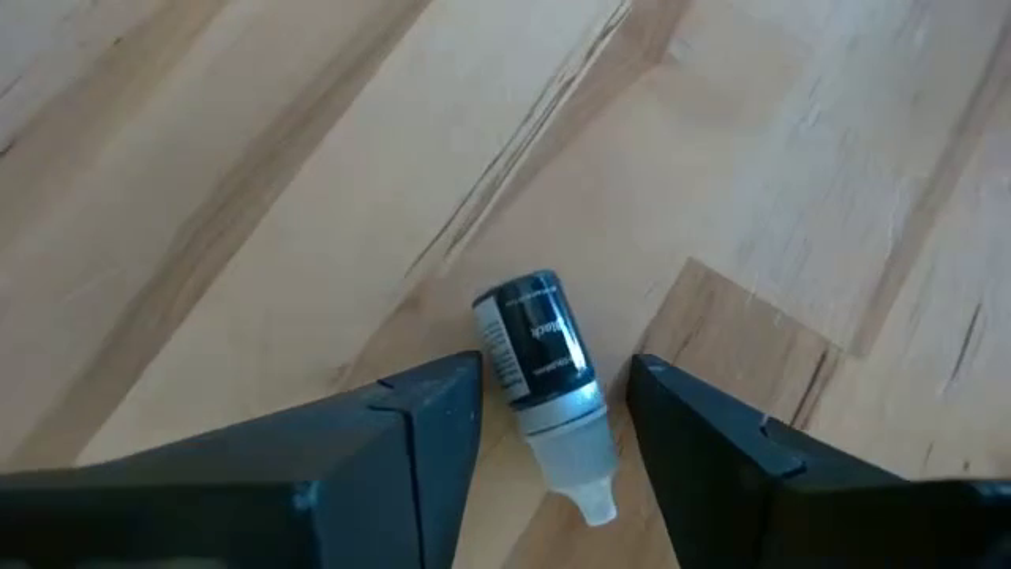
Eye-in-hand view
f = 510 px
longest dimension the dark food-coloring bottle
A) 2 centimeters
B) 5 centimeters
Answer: B
